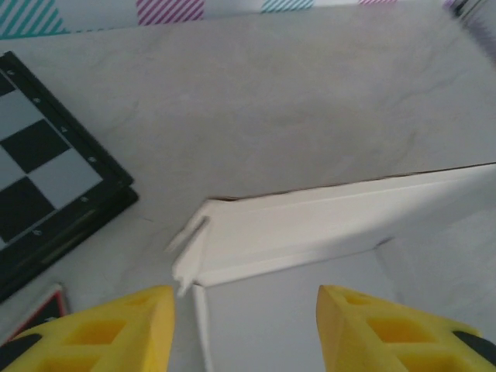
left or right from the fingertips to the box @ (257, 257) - Right.
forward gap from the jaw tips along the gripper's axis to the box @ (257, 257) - 0.13 metres.
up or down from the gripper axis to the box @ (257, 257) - Down.
